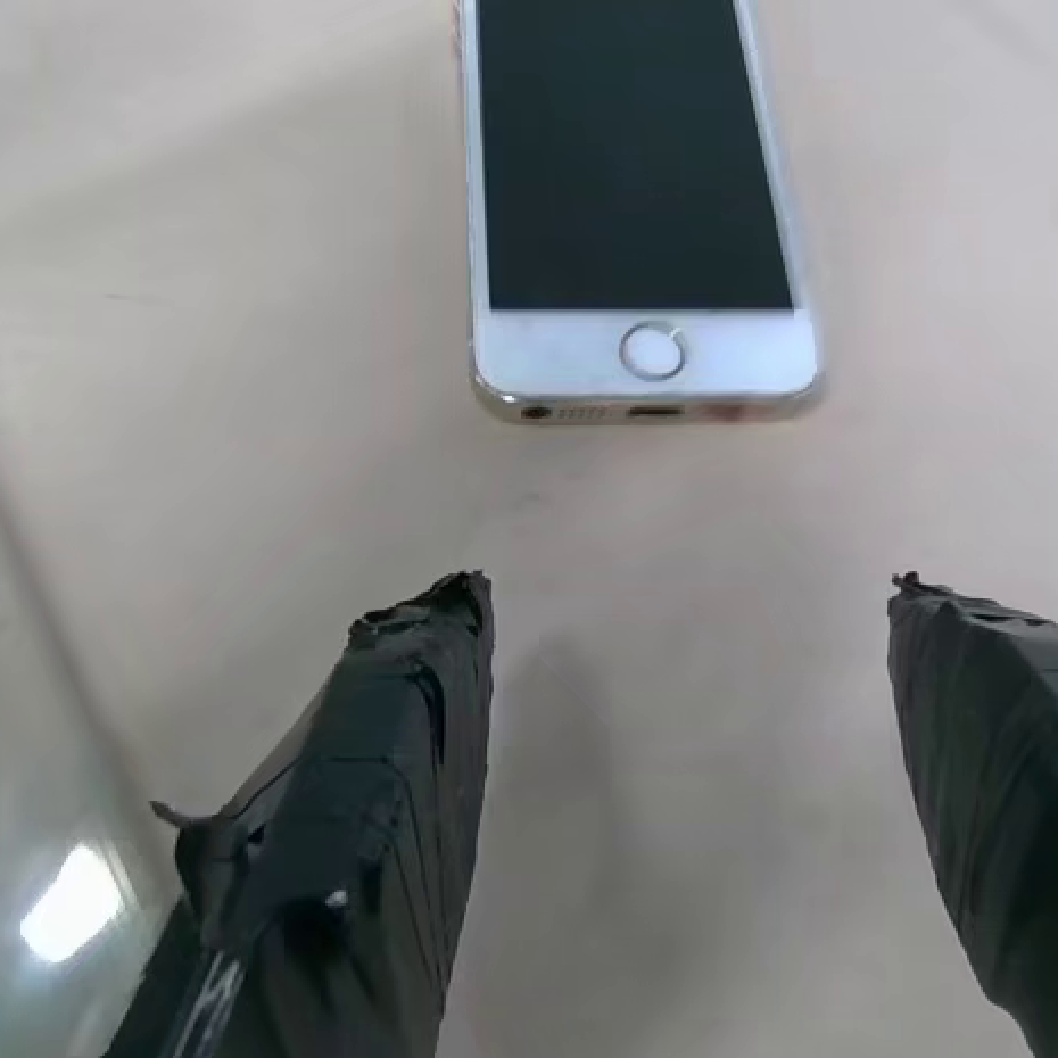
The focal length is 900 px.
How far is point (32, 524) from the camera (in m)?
0.120
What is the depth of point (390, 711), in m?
0.069
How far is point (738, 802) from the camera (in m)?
0.108
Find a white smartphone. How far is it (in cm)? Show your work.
Location: (640, 294)
Endpoints: (470, 214), (790, 204)
Apparent span = √((790 − 470)² + (214 − 204)²) = 320 px
Physical span ≈ 5.4 cm
Depth = focal length × physical span / apparent span = 900 × 5.4 / 320 = 15.2 cm
